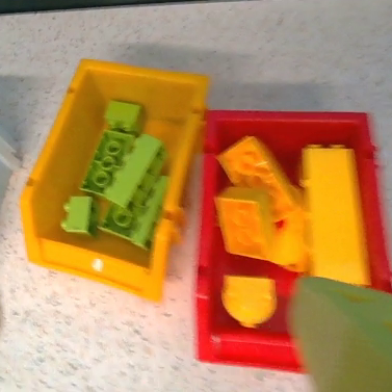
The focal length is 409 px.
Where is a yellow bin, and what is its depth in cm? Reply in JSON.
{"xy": [106, 269], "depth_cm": 32.0}
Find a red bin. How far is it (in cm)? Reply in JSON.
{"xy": [262, 351], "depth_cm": 27.3}
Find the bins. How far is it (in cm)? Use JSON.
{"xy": [125, 116], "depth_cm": 38.6}
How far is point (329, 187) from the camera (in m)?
0.29
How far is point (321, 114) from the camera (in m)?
0.30
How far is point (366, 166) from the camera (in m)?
0.28
